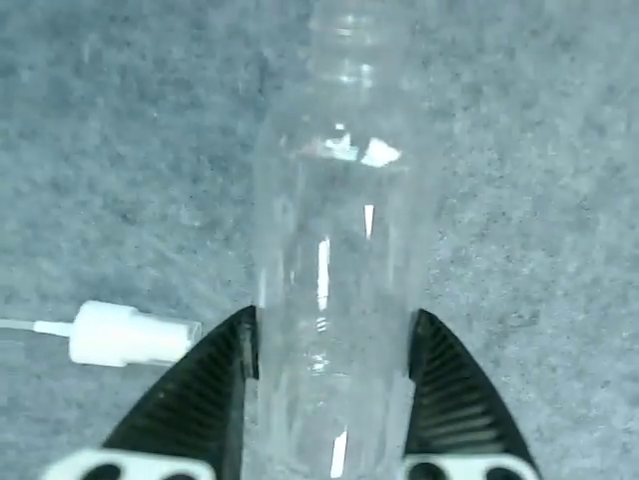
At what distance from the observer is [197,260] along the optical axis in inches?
6.59

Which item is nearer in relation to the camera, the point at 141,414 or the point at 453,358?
the point at 141,414

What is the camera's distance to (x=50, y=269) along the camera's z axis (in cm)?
16.8

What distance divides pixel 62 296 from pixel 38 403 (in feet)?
0.181

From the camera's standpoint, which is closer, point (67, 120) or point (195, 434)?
point (195, 434)

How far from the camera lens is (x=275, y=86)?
146mm

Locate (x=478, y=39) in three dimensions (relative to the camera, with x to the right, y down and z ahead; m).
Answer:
(0.046, -0.063, 0.142)

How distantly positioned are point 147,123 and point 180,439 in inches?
4.18

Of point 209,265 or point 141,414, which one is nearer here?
point 141,414

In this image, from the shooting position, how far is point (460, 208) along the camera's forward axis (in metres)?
0.162

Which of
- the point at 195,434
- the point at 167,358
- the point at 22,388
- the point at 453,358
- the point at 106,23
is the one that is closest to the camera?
the point at 195,434

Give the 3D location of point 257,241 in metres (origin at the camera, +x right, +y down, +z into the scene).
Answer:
(-0.027, 0.000, 0.164)

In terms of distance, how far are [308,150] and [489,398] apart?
0.276ft

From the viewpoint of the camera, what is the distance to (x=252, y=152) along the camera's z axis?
153 millimetres

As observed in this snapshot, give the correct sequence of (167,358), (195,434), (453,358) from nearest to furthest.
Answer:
(195,434)
(453,358)
(167,358)

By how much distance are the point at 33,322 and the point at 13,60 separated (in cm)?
9.6

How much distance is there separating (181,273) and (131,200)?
0.032m

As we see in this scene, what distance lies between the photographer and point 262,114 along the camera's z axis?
0.149 m

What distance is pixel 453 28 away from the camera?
0.141 metres

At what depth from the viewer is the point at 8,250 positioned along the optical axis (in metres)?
0.164

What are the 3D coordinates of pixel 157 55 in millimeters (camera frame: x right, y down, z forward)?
(-55, -58, 142)

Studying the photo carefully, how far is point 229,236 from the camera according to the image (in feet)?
0.538

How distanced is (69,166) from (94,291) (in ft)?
0.157
